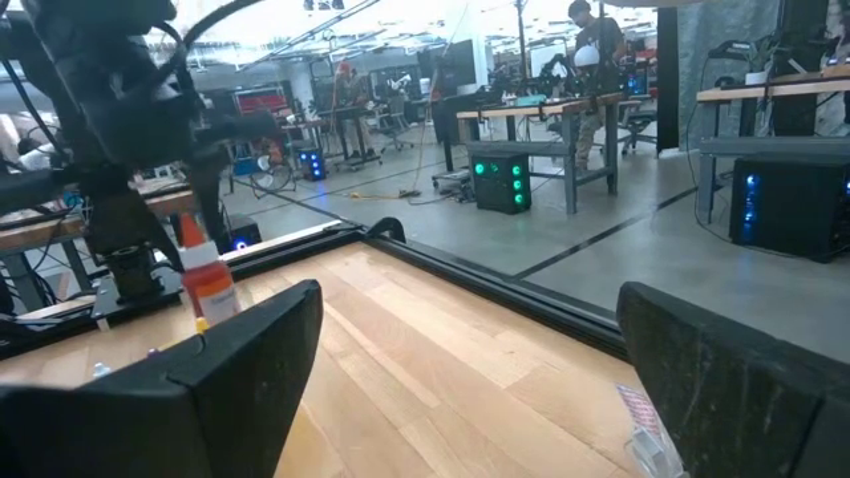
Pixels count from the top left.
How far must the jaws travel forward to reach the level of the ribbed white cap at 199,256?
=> It's 20.8 centimetres.
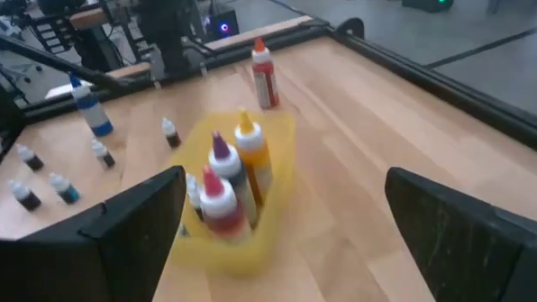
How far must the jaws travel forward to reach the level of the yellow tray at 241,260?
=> It's 11.1 centimetres.
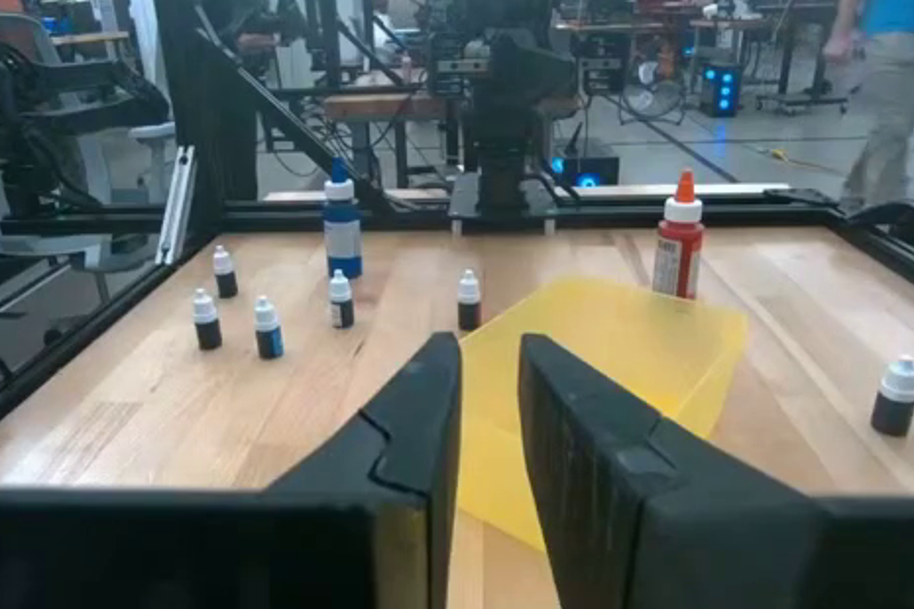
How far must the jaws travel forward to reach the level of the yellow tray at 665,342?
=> It's 26.7 centimetres.
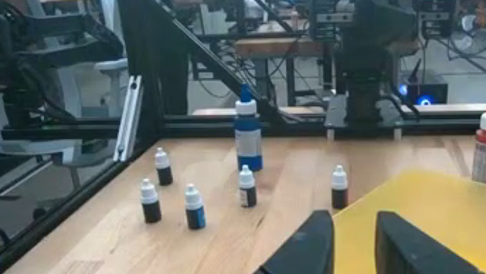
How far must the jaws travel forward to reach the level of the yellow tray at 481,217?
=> It's 26.7 centimetres.
